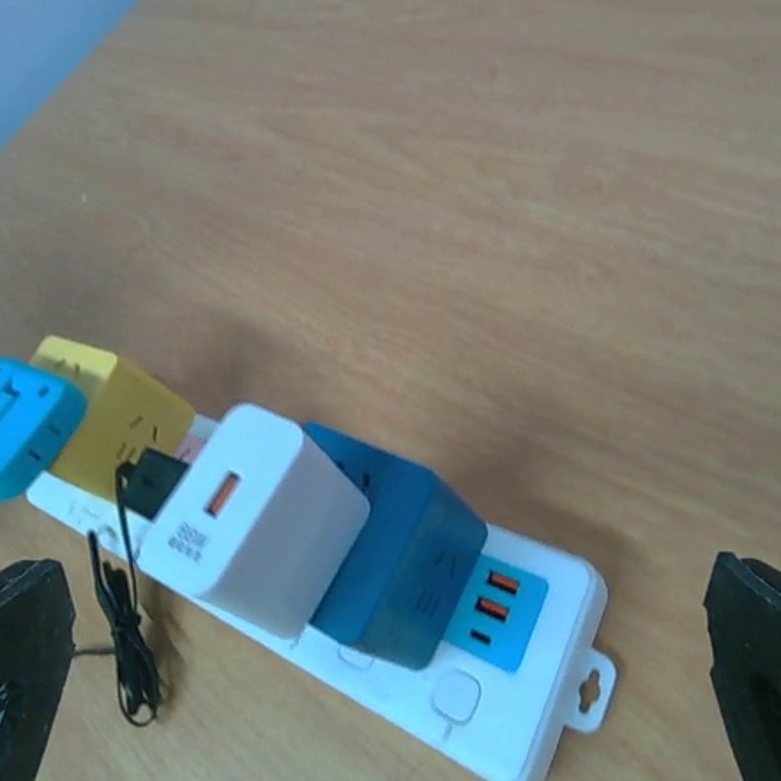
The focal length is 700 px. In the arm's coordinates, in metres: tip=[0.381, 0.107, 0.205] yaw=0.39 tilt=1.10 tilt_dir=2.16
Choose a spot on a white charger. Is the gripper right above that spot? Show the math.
White charger: pixel (264, 516)
Spot straight below the gripper: (589, 742)
Error right in the picture: about -0.055 m
Error up in the picture: about 0.040 m
Picture right, in the arm's axes = (cos(yaw), sin(yaw)) = (cos(0.39), sin(0.39)) = (0.925, 0.380)
Picture up, in the arm's axes = (-sin(yaw), cos(yaw)) = (-0.380, 0.925)
Move = error right * picture right + error up * picture up = -0.055 * (0.925, 0.380) + 0.040 * (-0.380, 0.925) = (-0.066, 0.016) m
Goal = tip + move = (0.381, 0.107) + (-0.066, 0.016) = (0.315, 0.123) m
Distance to move = sqrt((-0.066)^2 + 0.016^2) = 0.068 m
Lined up (within 0.02 m)? 0.068 >= 0.02, so no
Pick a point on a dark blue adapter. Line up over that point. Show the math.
Dark blue adapter: pixel (396, 552)
Spot straight below the gripper: (589, 742)
Error right in the picture: about -0.036 m
Error up in the picture: about 0.044 m
Picture right, in the arm's axes = (cos(yaw), sin(yaw)) = (cos(0.39), sin(0.39)) = (0.925, 0.380)
Picture up, in the arm's axes = (-sin(yaw), cos(yaw)) = (-0.380, 0.925)
Move = error right * picture right + error up * picture up = -0.036 * (0.925, 0.380) + 0.044 * (-0.380, 0.925) = (-0.050, 0.027) m
Goal = tip + move = (0.381, 0.107) + (-0.050, 0.027) = (0.331, 0.134) m
Distance to move = sqrt((-0.050)^2 + 0.027^2) = 0.057 m
Lined up before moving (within 0.02 m)? 0.057 >= 0.02, so no
